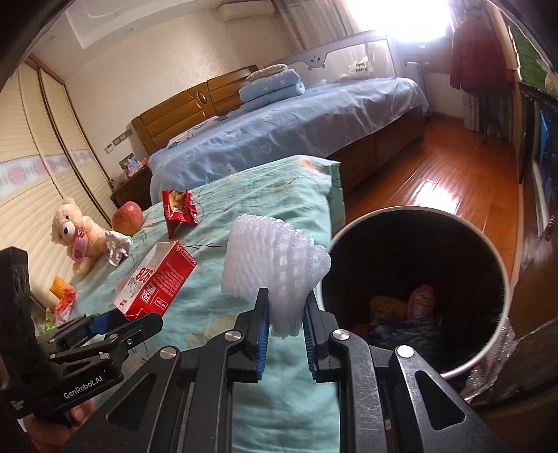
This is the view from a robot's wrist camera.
d_depth(pixel [287, 136], pixel [364, 353]): 60.9 cm
distance camera to pixel [113, 196]: 169.3 cm
distance from pixel [364, 353] to pixel [287, 136]: 72.4 cm
pixel [425, 88] depth estimate: 137.8 cm
farther of pixel [106, 315] and pixel [434, 212]: Pixel [434, 212]
pixel [333, 261] depth value: 21.7 cm
